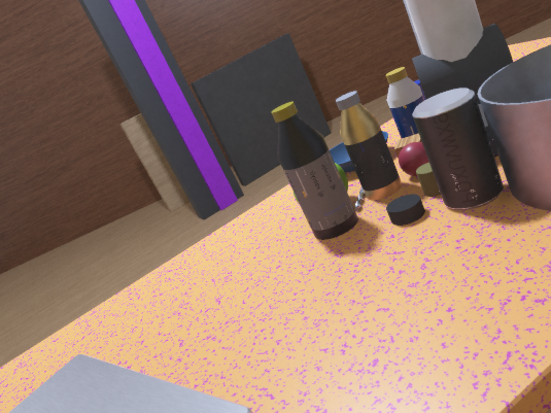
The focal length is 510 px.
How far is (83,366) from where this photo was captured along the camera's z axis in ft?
2.028

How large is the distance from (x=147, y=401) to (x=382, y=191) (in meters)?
0.404

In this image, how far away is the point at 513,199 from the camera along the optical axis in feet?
1.826

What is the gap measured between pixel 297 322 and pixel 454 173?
23.4 centimetres

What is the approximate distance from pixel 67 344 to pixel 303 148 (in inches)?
17.53

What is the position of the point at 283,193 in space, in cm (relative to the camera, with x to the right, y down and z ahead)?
(1.5, -2.4, 91.8)

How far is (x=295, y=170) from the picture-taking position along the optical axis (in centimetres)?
63.6

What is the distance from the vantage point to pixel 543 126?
0.461 m

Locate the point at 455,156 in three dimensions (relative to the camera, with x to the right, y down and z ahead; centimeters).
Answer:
(19.1, -5.3, 55.0)

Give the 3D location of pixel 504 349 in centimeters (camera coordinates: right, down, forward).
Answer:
(16.6, 10.4, 37.3)

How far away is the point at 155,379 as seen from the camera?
0.519 metres

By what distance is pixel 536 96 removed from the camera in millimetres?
607

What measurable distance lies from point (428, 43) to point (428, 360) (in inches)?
16.92

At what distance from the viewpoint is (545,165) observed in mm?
482

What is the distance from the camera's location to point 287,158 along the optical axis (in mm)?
632

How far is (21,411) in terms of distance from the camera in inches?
22.97
